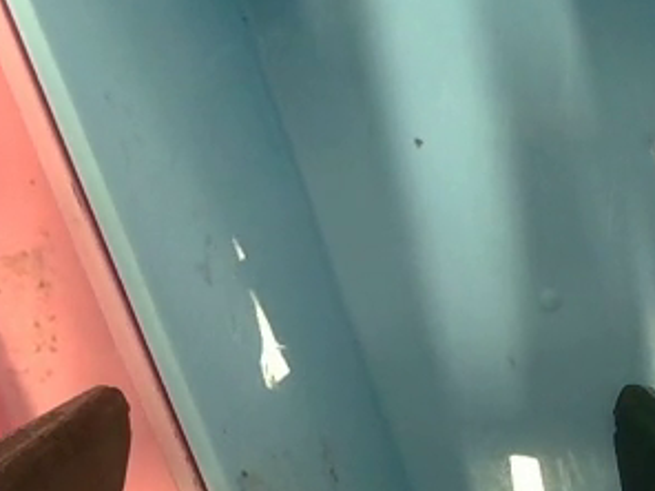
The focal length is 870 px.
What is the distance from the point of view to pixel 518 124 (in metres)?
0.146

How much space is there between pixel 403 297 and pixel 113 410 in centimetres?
5.4

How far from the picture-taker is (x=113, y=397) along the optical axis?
0.467 feet

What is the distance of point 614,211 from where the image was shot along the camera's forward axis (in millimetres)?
145

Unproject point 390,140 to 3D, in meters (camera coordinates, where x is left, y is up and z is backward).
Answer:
(-0.011, 0.018, -0.152)

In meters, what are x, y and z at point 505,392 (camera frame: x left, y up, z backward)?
(-0.033, -0.027, -0.157)

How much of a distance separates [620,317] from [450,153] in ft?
0.136

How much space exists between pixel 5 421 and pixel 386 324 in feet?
0.283

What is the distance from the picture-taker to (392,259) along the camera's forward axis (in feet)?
0.514

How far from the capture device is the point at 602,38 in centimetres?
14.0

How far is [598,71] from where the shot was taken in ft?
0.464

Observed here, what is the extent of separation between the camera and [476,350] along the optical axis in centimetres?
15.7

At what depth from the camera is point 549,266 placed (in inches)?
5.91

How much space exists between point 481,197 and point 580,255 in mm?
20

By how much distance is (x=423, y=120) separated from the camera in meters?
0.150

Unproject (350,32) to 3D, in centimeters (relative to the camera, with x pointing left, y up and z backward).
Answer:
(-0.4, 3.6, -15.0)

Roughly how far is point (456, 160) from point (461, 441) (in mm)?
53

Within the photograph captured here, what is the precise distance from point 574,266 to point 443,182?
2.7 centimetres
